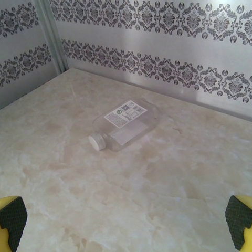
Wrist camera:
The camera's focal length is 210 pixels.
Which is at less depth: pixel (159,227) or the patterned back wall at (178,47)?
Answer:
pixel (159,227)
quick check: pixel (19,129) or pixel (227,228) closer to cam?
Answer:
pixel (227,228)
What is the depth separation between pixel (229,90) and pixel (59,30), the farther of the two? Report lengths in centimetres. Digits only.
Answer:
24.0
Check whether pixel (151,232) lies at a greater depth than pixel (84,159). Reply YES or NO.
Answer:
NO
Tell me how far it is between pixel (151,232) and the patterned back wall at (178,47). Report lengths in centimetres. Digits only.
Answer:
41.8
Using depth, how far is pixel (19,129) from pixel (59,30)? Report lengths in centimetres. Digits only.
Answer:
39.9
